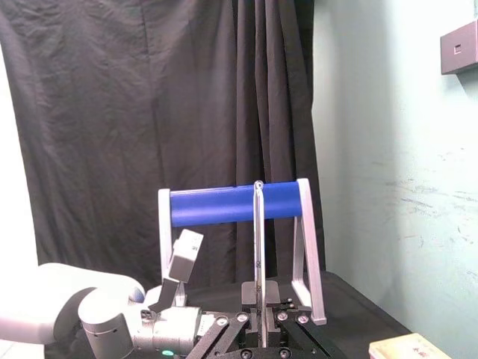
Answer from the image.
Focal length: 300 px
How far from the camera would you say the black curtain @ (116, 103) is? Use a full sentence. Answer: The depth at the black curtain @ (116, 103) is 127.2 cm.
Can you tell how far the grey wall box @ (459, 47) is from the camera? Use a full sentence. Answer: Judging by eye, the grey wall box @ (459, 47) is 62.0 cm from the camera.
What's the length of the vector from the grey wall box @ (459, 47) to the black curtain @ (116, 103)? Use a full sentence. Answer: Measured point to point, the grey wall box @ (459, 47) and the black curtain @ (116, 103) are 120.1 cm apart.
